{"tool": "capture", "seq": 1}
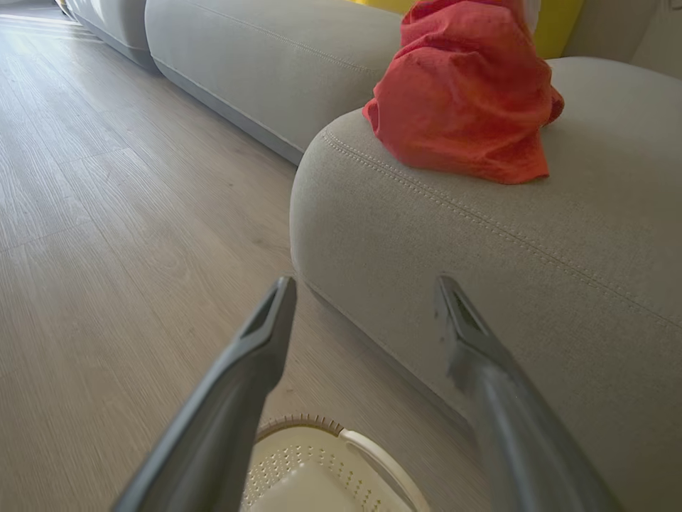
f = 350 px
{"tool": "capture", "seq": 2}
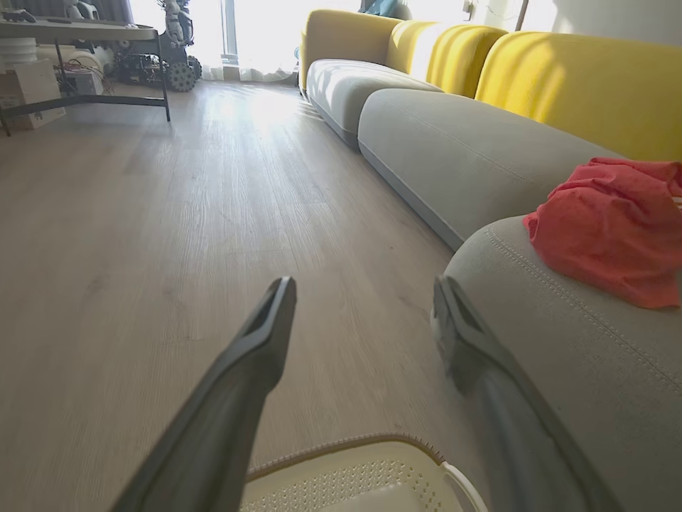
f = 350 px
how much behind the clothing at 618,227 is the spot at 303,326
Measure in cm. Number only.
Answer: 42.1
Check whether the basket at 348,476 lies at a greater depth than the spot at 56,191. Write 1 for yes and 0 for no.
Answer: 0
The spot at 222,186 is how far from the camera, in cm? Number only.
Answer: 139.8
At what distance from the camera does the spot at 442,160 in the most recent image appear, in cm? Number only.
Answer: 103.4
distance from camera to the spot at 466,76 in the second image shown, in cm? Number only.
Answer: 175.2
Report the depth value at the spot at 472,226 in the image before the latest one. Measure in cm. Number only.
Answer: 31.7
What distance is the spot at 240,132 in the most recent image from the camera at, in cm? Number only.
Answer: 201.0
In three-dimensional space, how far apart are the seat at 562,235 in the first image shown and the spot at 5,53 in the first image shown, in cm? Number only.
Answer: 244.3
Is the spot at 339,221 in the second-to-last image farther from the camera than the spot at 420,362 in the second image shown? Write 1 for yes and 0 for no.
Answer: 0
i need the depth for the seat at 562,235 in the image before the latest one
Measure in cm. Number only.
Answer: 28.6
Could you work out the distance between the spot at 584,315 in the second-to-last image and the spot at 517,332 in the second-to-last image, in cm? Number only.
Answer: 5.8
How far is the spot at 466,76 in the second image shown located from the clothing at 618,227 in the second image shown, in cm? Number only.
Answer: 168.5
